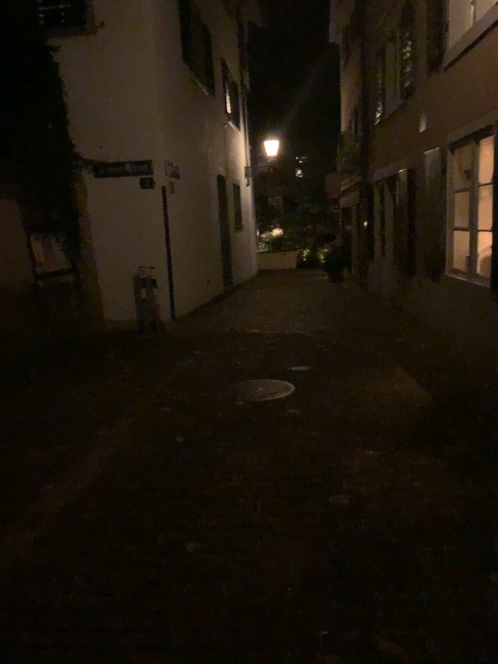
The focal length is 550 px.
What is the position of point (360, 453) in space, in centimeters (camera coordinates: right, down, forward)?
(74, 85, 362)

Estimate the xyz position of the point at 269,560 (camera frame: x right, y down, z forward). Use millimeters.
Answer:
(101, 1090, 2561)

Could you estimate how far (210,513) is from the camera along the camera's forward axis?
3.03 metres

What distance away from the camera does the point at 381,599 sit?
2232 mm

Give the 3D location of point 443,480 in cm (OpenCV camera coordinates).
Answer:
(112, 89, 317)

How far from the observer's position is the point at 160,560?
2645mm

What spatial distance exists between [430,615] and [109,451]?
251cm

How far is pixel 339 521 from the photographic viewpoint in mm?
2848

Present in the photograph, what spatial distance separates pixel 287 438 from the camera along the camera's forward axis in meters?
4.00

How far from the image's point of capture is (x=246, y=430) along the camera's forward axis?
421 centimetres

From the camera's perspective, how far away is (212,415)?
460 centimetres

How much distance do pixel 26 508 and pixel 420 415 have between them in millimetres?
2833

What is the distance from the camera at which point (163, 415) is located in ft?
15.3

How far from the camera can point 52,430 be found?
4.40 m
